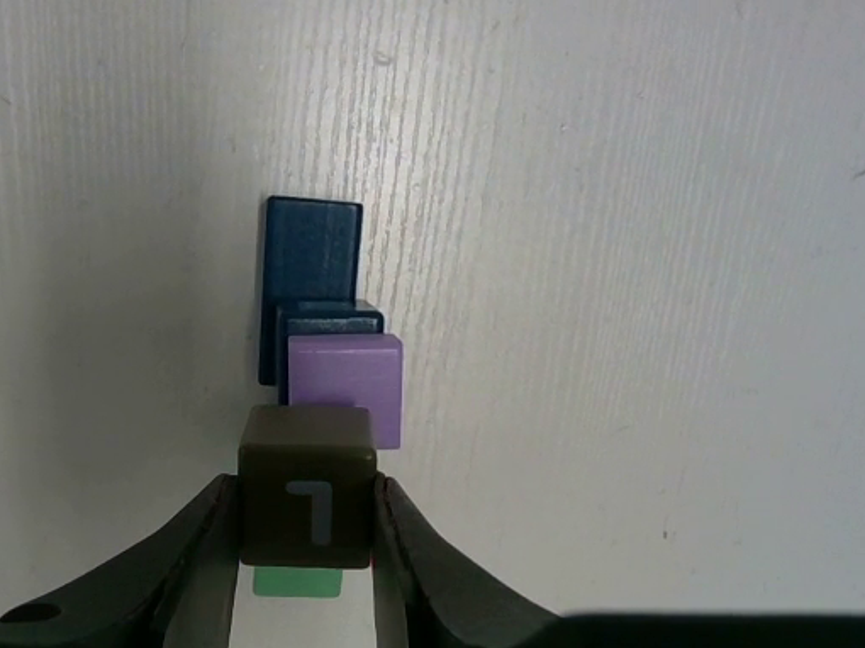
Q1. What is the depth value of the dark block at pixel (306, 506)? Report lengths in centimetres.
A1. 14.3 cm.

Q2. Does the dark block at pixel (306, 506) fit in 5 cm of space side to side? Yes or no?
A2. Yes.

